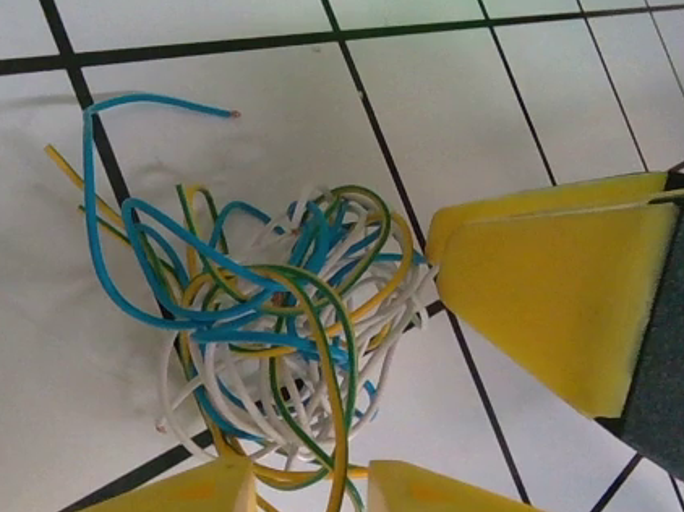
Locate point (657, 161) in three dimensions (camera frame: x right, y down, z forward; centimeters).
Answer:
(18.0, -5.4, 37.6)

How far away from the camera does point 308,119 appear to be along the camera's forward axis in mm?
205

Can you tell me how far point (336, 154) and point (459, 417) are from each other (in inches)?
3.78

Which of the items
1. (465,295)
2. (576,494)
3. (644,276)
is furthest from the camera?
(576,494)

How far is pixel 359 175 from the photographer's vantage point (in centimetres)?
21.4

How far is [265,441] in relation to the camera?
149mm

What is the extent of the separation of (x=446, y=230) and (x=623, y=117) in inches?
9.37

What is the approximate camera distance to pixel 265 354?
0.15 m

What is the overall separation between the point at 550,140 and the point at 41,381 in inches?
9.69

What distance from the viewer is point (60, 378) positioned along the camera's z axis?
13.7cm

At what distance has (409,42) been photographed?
0.820ft

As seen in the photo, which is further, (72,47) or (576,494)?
(576,494)

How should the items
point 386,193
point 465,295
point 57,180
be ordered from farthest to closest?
1. point 386,193
2. point 57,180
3. point 465,295

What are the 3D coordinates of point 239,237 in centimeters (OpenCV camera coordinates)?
(-2.9, -0.5, 17.7)

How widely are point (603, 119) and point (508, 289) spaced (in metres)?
0.27

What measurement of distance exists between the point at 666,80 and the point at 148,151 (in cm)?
36.9

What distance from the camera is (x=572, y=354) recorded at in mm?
101

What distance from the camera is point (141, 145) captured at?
164 millimetres

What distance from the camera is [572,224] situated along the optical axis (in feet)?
0.34

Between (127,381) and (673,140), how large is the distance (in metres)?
0.37

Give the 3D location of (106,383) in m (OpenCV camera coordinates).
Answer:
(-0.054, 0.029, 0.143)

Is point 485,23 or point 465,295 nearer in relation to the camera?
point 465,295
